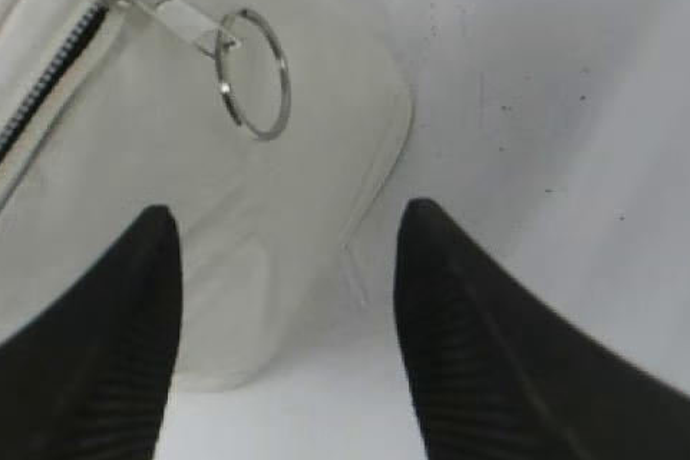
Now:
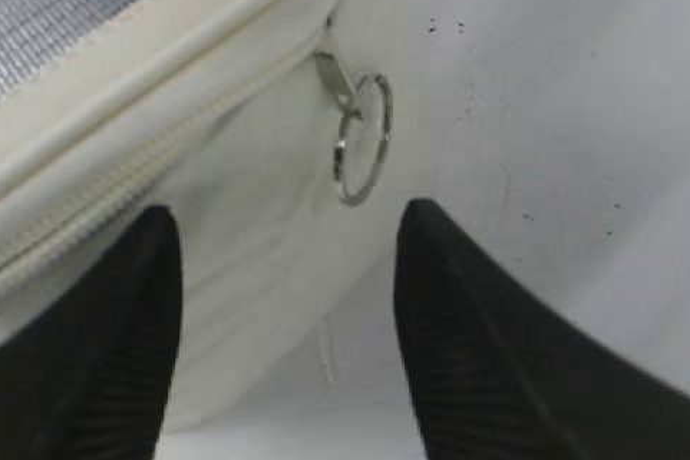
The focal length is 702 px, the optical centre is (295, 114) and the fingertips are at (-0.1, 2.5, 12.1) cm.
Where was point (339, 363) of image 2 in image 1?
[363, 288]
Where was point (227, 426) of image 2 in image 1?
[281, 370]
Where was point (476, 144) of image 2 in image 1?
[446, 56]
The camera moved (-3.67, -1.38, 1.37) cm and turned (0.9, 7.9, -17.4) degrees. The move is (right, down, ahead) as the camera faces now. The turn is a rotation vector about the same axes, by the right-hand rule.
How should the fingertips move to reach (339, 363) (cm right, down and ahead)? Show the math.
Same point in image 1: (363, 288)
Lens distortion: small
Without the rotation = (363, 288) rotated by (-0.9, -7.9, 17.4) degrees = (210, 298)
Parallax in x = 210 - 339 = -129 px
Pixels from centre = 210 - 295 = -85 px
Depth = (focal length × move right - pixels from centre × move ahead) / parallax = (702 × (-3.67) - (-85) × 1.37) / (-129) = (-2576.34 - (-116.45)) / (-129) = -2459.89 / (-129) = 19.1 cm
Right of the camera = (x - centre x) × depth / focal length = (339 - 295) × 19.1 / 702 = 1.2 cm
Down from the camera = (y - centre y) × depth / focal length = (363 - 114) × 19.1 / 702 = 6.8 cm
From the fingertips = (right, down, depth) - fingertips = (1.2, 6.8, 19.1) - (-0.1, 2.5, 12.1) = (1.3, 4.3, 7.0) cm
Between the fingers? no
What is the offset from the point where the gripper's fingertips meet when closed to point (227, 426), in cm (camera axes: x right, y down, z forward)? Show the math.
Same point in image 1: (281, 370)
Lens distortion: small
Without the rotation = (281, 370) rotated by (-0.9, -7.9, 17.4) degrees = (104, 357)
Parallax in x = 104 - 227 = -123 px
Pixels from centre = 104 - 295 = -191 px
Depth = (focal length × move right - pixels from centre × move ahead) / parallax = (702 × (-3.67) - (-191) × 1.37) / (-123) = (-2576.34 - (-261.67)) / (-123) = -2314.67 / (-123) = 18.8 cm
Right of the camera = (x - centre x) × depth / focal length = (227 - 295) × 18.8 / 702 = -1.8 cm
Down from the camera = (y - centre y) × depth / focal length = (426 - 114) × 18.8 / 702 = 8.4 cm
From the fingertips = (right, down, depth) - fingertips = (-1.8, 8.4, 18.8) - (-0.1, 2.5, 12.1) = (-1.7, 5.9, 6.7) cm
Between the fingers? no
